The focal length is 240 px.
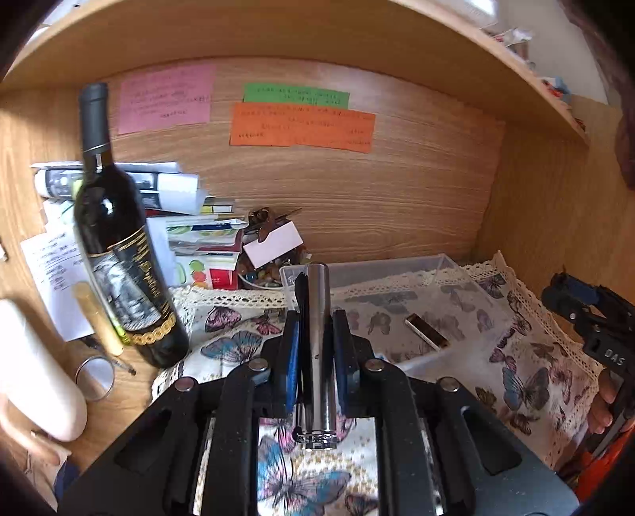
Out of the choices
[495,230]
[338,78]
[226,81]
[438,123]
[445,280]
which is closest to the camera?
[226,81]

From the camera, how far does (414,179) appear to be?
0.39 meters

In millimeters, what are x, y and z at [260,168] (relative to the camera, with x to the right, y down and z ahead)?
(-81, -124, 325)

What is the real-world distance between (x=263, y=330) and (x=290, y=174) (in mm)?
217

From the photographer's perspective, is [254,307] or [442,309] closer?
[254,307]

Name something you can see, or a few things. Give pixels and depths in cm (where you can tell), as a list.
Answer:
- dark wine bottle (119,254): 14.6 cm
- silver metal cylinder (318,349): 9.7 cm
- clear plastic box (397,274)
- butterfly-print cloth (516,357): 25.4 cm

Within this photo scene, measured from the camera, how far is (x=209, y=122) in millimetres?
270

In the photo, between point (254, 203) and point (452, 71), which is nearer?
point (452, 71)

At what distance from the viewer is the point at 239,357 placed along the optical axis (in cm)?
24.0

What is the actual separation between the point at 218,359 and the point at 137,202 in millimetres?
178

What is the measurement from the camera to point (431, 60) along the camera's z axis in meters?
0.17

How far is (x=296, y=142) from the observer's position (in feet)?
1.03

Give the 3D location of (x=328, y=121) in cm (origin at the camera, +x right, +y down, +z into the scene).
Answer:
(1.4, -19.1, 30.8)

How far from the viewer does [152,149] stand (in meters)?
0.26

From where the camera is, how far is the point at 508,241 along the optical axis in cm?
39.7

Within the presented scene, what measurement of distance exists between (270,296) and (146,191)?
0.632 feet

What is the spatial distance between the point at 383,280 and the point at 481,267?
25.0 centimetres

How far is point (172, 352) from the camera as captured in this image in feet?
0.72
